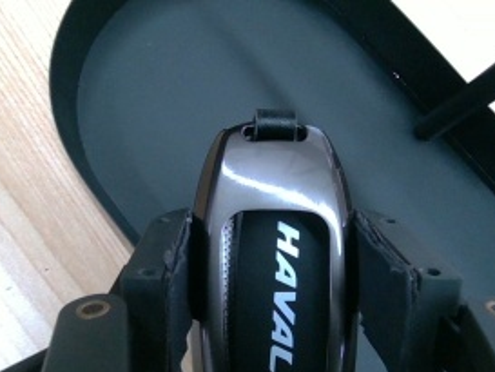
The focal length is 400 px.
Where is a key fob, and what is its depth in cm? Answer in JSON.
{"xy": [274, 334], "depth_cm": 8.2}
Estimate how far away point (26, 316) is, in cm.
17.7
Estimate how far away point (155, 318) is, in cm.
6.9
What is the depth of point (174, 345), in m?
0.074
